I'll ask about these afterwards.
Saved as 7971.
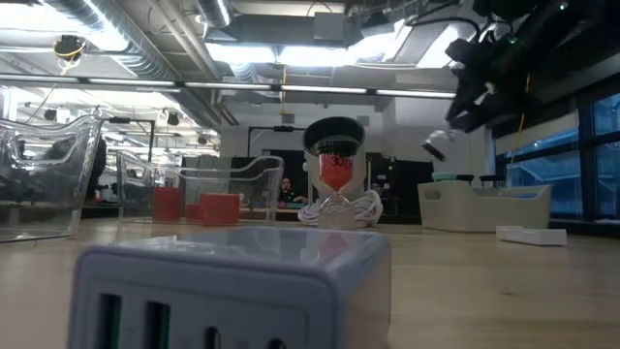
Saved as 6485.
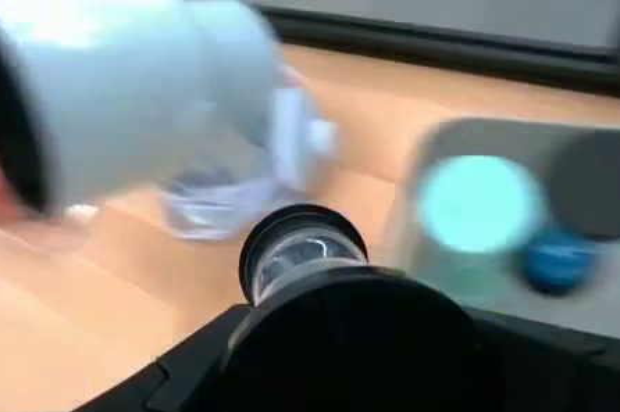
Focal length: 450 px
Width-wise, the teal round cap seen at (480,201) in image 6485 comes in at 47 millimeters.
